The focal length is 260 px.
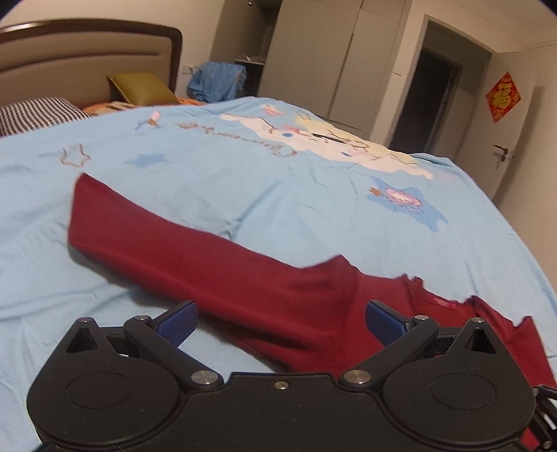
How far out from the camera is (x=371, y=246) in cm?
45.0

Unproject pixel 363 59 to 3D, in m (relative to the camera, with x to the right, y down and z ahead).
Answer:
(0.814, -1.834, 2.087)

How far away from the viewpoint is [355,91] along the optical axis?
2295mm

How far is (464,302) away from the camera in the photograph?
0.373 metres

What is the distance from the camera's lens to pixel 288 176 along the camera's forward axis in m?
0.626

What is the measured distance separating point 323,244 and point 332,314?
15.7 cm

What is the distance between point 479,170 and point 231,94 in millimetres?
2458

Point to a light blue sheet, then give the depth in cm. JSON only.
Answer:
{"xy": [244, 181], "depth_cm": 53.7}

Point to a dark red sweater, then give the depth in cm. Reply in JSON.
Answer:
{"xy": [265, 275], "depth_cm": 31.5}

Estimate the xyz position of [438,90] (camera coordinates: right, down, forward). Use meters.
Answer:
(2.456, -2.372, 3.080)

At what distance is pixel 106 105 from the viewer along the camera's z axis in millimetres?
1082

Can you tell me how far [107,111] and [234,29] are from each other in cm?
210.8

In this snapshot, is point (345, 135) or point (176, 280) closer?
point (176, 280)

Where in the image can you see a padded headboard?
(87, 59)

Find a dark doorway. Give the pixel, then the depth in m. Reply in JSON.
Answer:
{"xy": [428, 104], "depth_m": 3.266}

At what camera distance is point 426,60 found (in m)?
2.905

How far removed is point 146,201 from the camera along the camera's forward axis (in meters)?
0.390

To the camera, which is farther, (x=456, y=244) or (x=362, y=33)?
(x=362, y=33)

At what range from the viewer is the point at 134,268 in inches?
9.53

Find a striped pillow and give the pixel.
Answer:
(35, 113)

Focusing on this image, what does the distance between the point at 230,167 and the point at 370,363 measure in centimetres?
58.2

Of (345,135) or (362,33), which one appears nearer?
(345,135)

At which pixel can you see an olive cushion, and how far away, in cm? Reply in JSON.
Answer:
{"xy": [139, 89], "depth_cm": 120.6}
